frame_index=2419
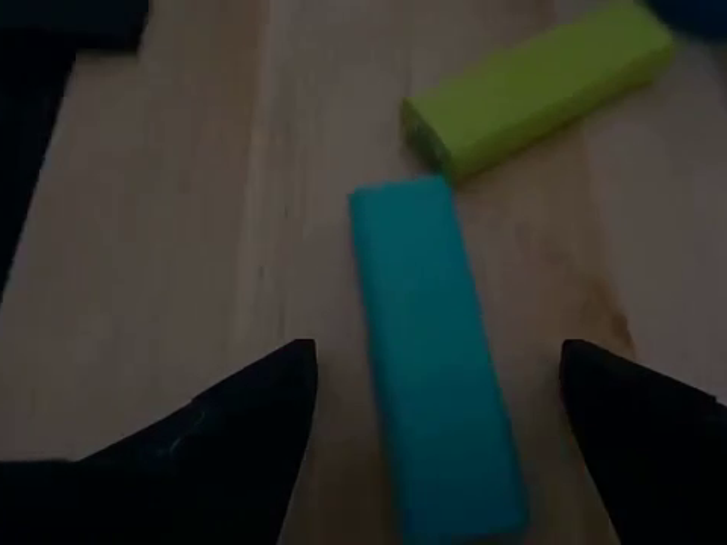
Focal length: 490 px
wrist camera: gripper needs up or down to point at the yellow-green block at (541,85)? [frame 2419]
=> up
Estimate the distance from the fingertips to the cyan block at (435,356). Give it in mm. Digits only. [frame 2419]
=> 13
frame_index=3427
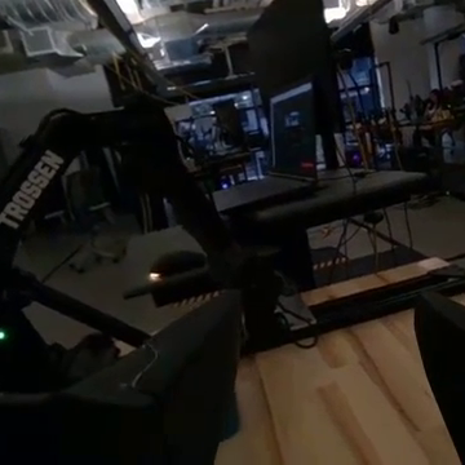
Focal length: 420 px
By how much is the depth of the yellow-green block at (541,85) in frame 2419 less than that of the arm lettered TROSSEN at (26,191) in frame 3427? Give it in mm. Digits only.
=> 287
